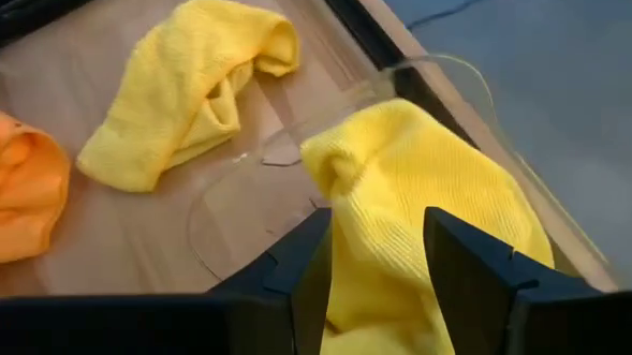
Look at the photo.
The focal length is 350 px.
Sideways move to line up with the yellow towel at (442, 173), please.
1.6 in right

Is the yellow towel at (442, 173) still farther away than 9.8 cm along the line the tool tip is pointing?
Nope

